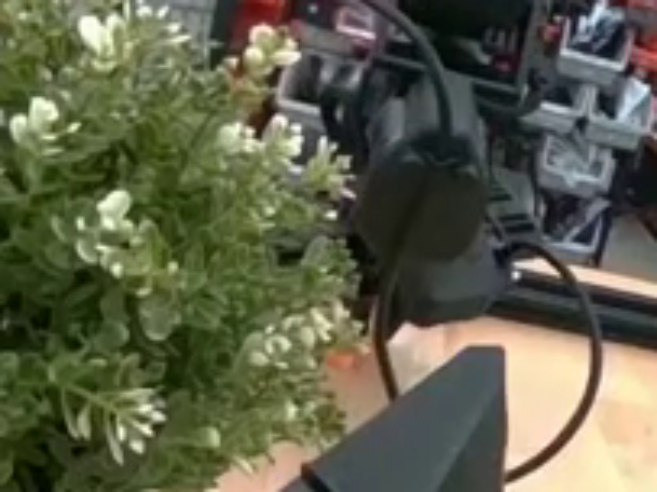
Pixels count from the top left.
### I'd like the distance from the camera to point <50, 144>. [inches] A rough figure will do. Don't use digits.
eight inches

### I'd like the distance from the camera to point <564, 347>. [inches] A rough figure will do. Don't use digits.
twenty-nine inches

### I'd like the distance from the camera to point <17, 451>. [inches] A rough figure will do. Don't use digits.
eight inches

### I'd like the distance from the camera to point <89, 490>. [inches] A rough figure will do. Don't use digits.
eight inches

